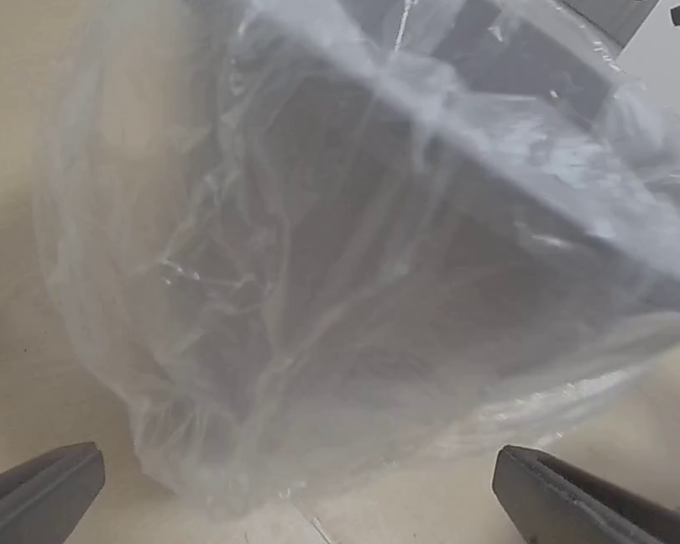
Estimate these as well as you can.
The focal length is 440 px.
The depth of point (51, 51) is 39.4 cm.
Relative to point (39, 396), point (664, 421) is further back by 23.6 cm.
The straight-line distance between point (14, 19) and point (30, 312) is 43.5 cm.
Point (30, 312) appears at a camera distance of 23.8 cm.
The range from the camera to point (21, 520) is 5.8 cm.
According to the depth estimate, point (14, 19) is 40.1 cm from the camera.
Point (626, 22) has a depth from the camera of 459.1 cm.
